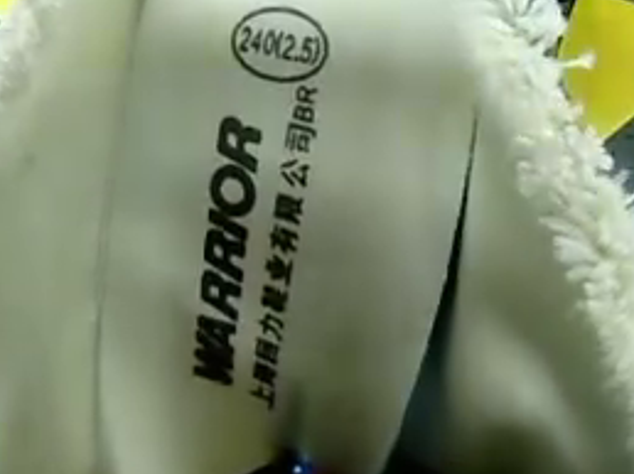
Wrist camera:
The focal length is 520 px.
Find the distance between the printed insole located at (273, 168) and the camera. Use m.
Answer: approximately 0.083 metres
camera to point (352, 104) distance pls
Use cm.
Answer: approximately 7.8 centimetres
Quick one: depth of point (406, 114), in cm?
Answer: approximately 7.6 centimetres
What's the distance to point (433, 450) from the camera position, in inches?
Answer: approximately 3.5 inches
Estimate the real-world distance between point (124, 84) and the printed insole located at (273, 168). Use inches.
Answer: approximately 1.3 inches
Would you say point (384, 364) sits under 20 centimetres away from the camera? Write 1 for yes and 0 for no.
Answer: 1
